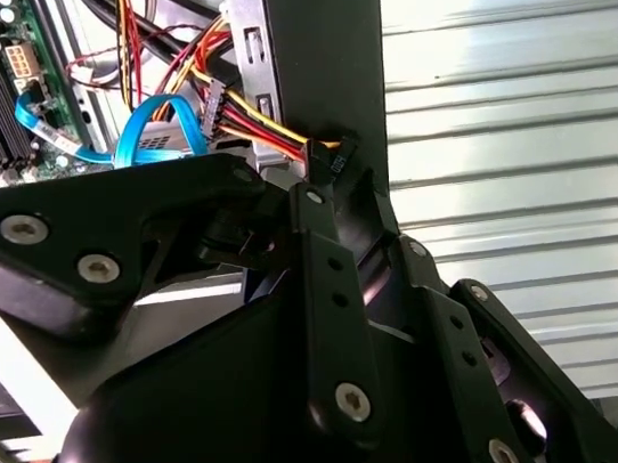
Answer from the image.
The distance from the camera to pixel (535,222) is 39.1 cm.
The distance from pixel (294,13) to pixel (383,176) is 6.5 cm.
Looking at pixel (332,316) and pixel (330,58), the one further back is pixel (330,58).
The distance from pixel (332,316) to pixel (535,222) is 36.6 cm.
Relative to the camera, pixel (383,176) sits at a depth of 16.8 cm.
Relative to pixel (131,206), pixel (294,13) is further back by 5.3 cm.
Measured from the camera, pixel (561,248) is 40.6 cm away.
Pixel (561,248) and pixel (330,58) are 34.8 cm apart.
